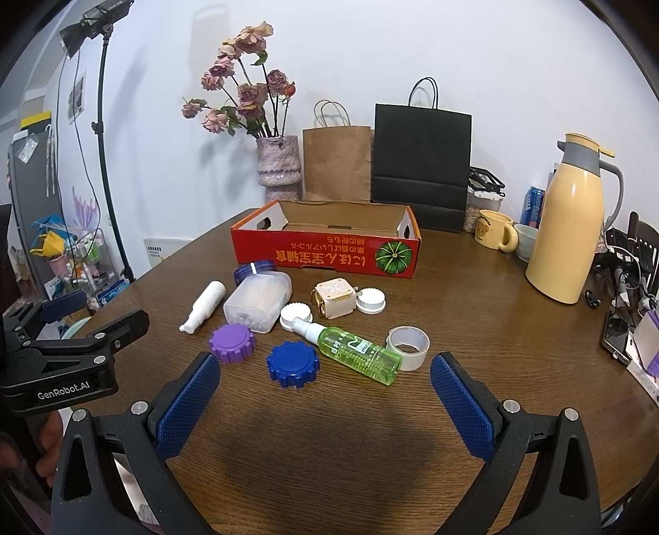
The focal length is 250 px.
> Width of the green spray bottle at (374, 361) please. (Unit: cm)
3.2 centimeters
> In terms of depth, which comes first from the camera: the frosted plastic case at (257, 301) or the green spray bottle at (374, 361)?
the green spray bottle
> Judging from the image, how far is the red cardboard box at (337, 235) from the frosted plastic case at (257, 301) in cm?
16.9 centimeters
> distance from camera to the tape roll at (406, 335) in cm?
27.0 centimeters
